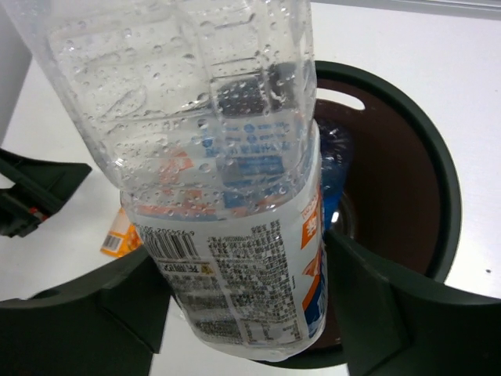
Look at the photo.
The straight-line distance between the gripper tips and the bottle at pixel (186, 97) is 3.4 inches.
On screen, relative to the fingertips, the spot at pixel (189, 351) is lower.
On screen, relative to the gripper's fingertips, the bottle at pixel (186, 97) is higher.
